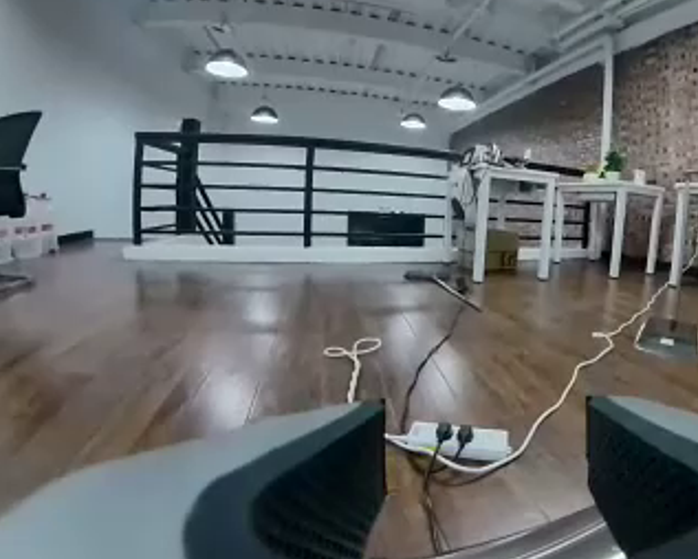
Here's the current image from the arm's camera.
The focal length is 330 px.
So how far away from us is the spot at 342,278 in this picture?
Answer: The depth is 2150mm.
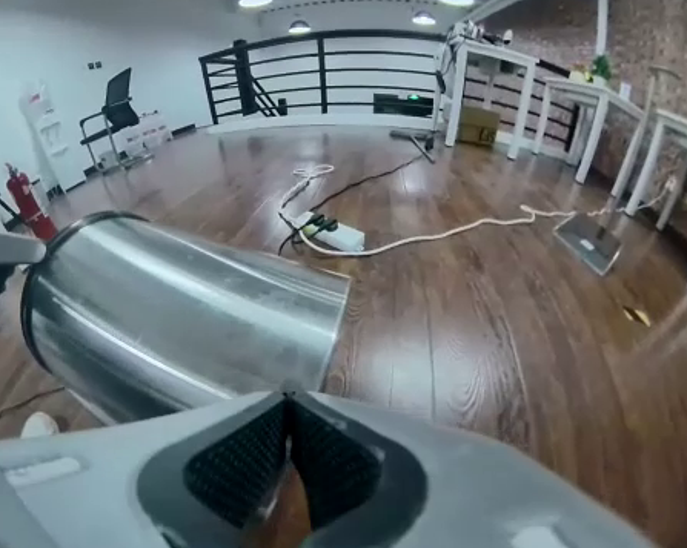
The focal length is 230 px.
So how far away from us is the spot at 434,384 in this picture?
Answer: The depth is 337mm.
